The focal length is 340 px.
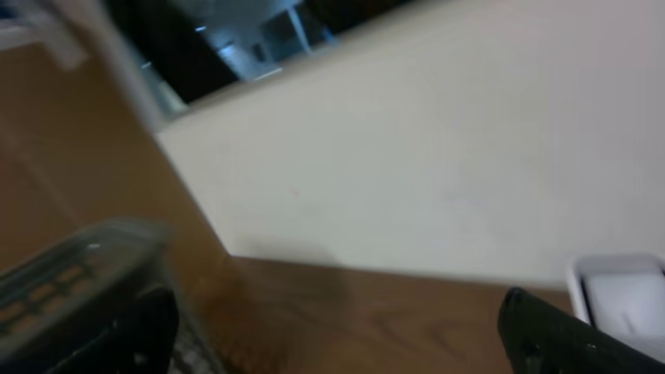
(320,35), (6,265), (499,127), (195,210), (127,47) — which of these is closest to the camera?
(499,127)

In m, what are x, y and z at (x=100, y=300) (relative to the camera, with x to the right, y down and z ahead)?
(-0.196, 0.094, 0.279)

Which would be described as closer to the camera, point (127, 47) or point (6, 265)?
point (6, 265)

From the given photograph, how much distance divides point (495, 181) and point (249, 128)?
392 mm

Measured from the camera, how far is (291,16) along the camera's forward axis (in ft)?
1.485

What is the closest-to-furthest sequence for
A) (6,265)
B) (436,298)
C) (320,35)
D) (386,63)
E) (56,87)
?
(386,63) → (320,35) → (436,298) → (6,265) → (56,87)

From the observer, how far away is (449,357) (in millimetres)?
399

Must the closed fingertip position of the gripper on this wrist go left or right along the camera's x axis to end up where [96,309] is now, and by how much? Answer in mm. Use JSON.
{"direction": "left", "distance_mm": 198}

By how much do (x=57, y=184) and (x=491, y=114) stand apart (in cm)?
71.1

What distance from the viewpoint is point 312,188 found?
57.8 centimetres

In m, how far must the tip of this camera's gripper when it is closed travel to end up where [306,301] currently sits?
0.523

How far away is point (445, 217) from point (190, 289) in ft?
1.984

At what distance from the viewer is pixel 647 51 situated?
0.905 ft

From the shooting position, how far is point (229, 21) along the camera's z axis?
1.670 ft

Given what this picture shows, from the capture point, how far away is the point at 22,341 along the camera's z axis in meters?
0.245

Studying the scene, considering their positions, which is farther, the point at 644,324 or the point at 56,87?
the point at 56,87

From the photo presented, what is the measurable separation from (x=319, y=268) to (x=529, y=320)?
596mm

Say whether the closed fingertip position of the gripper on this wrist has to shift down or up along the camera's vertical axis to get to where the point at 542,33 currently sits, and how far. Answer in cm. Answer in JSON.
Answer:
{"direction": "up", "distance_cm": 17.4}

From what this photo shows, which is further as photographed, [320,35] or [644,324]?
[320,35]

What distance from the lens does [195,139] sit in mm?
681

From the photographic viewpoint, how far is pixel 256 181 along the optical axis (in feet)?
2.119

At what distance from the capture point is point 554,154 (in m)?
0.353

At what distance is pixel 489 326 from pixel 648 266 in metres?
0.175

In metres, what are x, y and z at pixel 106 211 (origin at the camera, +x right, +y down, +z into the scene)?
(-0.447, 0.047, 0.654)

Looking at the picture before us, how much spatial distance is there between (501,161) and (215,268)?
0.685 meters

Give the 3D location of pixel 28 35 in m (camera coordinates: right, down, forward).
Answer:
(-0.531, -0.262, 0.579)

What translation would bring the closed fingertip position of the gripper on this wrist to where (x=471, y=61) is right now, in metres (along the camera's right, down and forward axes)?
(0.142, -0.165, 0.254)
